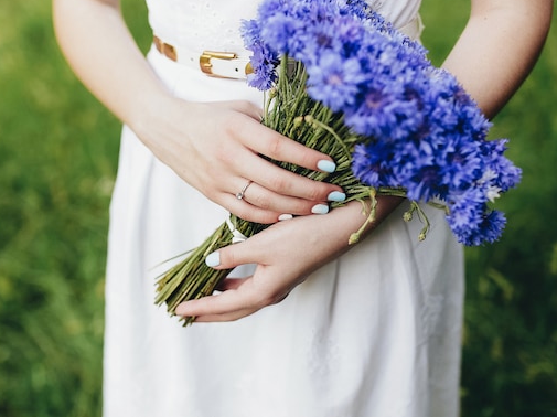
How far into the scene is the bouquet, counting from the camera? about 32.1 in
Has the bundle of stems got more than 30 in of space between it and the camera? yep
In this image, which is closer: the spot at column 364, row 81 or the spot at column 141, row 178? the spot at column 364, row 81
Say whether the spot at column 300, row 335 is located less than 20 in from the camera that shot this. nope
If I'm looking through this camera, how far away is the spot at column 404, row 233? about 43.0 in
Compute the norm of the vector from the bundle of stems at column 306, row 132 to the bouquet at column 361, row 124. about 4.7 in
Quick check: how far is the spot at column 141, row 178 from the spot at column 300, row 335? about 9.9 in
